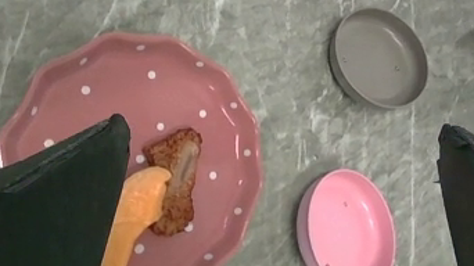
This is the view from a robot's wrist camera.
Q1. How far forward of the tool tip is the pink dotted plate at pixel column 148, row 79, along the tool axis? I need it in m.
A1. 0.176

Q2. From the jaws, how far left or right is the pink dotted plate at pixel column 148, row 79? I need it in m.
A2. 0.114 left

